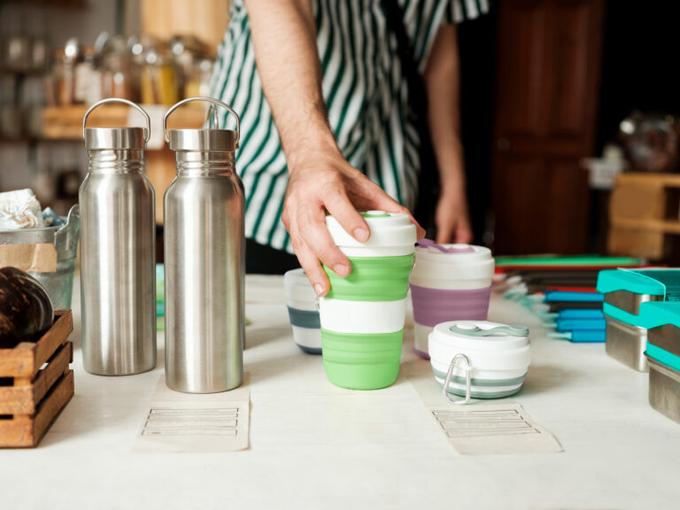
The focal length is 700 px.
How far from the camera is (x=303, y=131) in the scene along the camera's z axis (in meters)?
0.96

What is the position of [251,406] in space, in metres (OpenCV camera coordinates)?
(-0.09, 0.15, 0.70)

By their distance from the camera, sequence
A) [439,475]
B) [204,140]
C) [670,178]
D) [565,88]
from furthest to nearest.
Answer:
1. [565,88]
2. [670,178]
3. [204,140]
4. [439,475]

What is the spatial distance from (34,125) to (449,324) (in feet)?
13.4

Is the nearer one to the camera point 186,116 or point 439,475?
point 439,475

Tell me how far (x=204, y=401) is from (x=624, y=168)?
3.55m

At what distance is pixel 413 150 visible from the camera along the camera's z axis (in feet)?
5.55

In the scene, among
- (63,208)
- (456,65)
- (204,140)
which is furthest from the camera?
(63,208)

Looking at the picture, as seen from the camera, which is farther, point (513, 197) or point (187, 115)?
point (513, 197)

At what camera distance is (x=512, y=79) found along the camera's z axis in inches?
205

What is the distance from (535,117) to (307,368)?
4.77 m

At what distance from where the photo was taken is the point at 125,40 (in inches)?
116

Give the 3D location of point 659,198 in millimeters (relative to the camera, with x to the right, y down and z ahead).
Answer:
(1508, -266, 3316)

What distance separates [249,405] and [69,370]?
0.61ft

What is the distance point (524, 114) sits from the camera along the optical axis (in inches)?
206

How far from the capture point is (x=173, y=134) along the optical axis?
2.29 feet

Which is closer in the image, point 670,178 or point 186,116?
point 186,116

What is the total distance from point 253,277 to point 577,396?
2.65 feet

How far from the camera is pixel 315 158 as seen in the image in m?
0.87

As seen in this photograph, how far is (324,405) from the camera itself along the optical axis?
704mm

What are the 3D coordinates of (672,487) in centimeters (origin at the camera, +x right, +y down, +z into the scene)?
(26, 18, 55)

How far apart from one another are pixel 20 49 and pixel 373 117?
3.54m

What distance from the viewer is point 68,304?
0.93m
